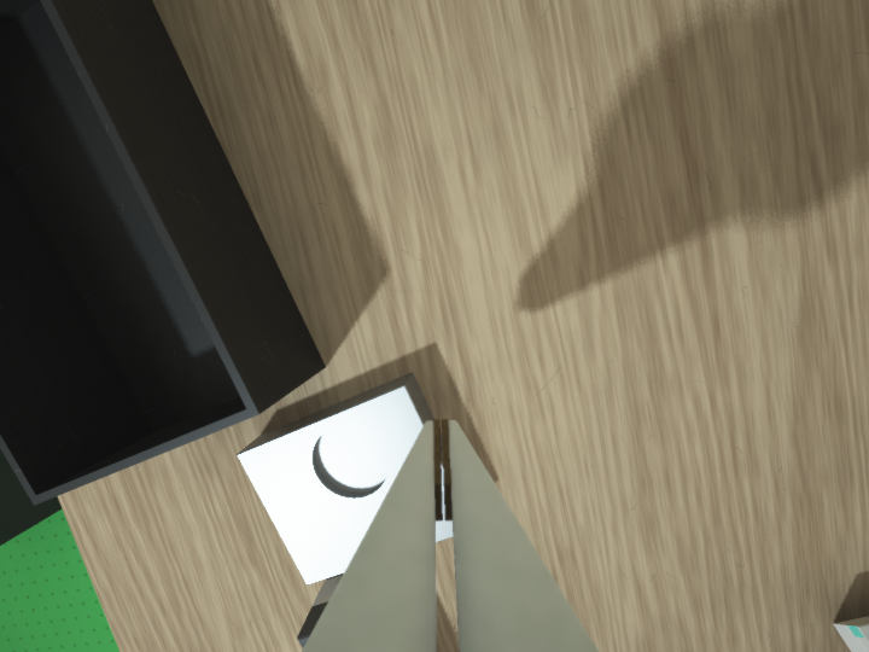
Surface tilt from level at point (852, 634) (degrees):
90
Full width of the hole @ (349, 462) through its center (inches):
1.6
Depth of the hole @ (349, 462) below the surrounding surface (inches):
0.2
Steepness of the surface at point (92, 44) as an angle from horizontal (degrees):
90
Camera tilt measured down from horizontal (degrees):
78
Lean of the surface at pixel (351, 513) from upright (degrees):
90
